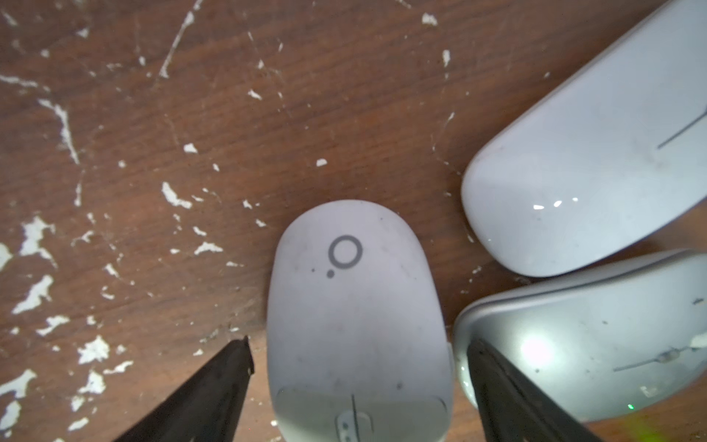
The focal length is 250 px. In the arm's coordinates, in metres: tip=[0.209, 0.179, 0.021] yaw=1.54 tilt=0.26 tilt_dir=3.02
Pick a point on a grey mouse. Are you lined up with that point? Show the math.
Grey mouse: at (590, 337)
Spot straight below the gripper: (355, 357)
Offset right in the picture ≈ 0.088 m
Offset up in the picture ≈ 0.010 m
Picture right, in the arm's axes = (cos(yaw), sin(yaw)) = (cos(1.54), sin(1.54)) = (0.031, 1.000)
Picture up, in the arm's axes = (-sin(yaw), cos(yaw)) = (-1.000, 0.031)
Move = offset right * picture right + offset up * picture up = 0.088 * (0.031, 1.000) + 0.010 * (-1.000, 0.031) = (-0.007, 0.088) m
Target = tip + move = (0.209, 0.179) + (-0.007, 0.088) = (0.202, 0.267) m
Length of the move = sqrt((-0.007)^2 + 0.088^2) = 0.088 m
Lined up (within 0.02 m)? 0.088 >= 0.02, so no
